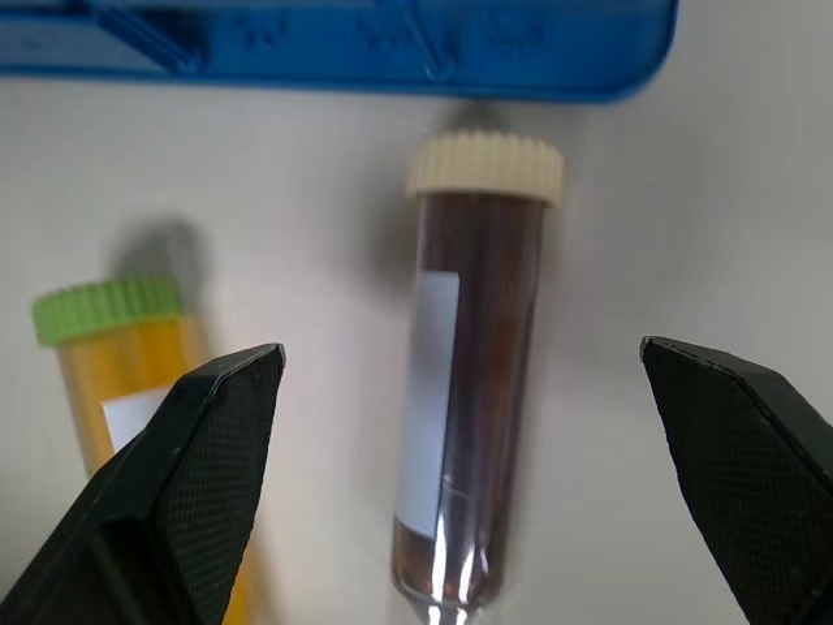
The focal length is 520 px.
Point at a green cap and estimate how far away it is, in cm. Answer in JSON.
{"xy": [73, 313], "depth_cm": 13.2}
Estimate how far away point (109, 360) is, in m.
0.134
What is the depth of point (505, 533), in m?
0.130
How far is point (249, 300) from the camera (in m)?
0.154
